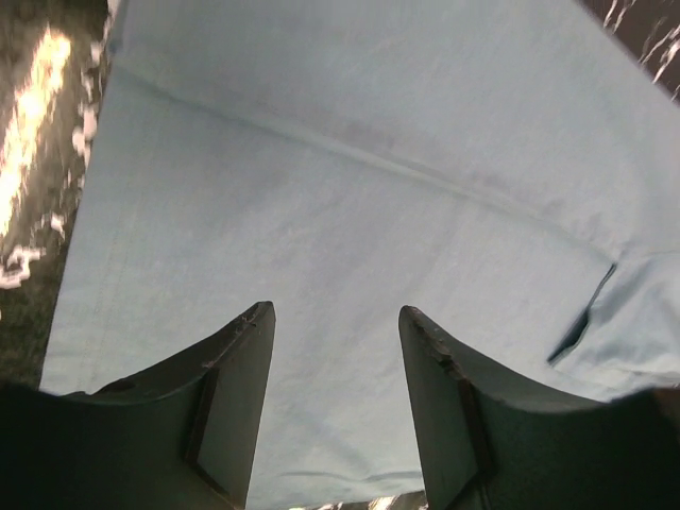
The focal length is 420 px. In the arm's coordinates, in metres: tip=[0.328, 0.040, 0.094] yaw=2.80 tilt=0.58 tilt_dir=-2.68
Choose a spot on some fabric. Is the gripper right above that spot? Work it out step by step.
Fabric: pixel (343, 162)
Spot straight below the gripper: (273, 231)
Error right in the image ≈ 0.039 m
Error up in the image ≈ 0.033 m
Image right, in the arm's axes = (cos(yaw), sin(yaw)) = (cos(2.80), sin(2.80)) = (-0.942, 0.335)
Image up, in the arm's axes = (-sin(yaw), cos(yaw)) = (-0.335, -0.942)
Move = error right × image right + error up × image up = 0.039 × (-0.942, 0.335) + 0.033 × (-0.335, -0.942) = (-0.048, -0.018) m
Goal = tip + move = (0.328, 0.040) + (-0.048, -0.018) = (0.280, 0.022) m
Distance to move = √((-0.048)² + (-0.018)²) = 0.051 m
Lined up (within 0.02 m)? 0.051 ≥ 0.02, so no
